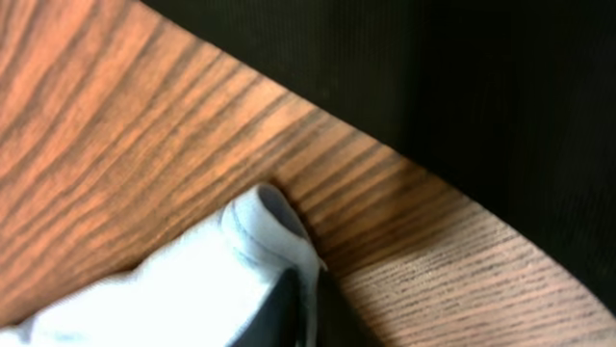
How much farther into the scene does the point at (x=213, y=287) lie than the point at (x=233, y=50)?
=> 34 mm
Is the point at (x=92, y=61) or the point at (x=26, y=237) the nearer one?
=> the point at (x=92, y=61)
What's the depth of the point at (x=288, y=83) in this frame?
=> 72 mm
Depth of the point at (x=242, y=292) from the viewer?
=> 102 mm
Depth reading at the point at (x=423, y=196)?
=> 78 mm
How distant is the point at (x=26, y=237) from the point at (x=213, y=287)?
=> 99 mm
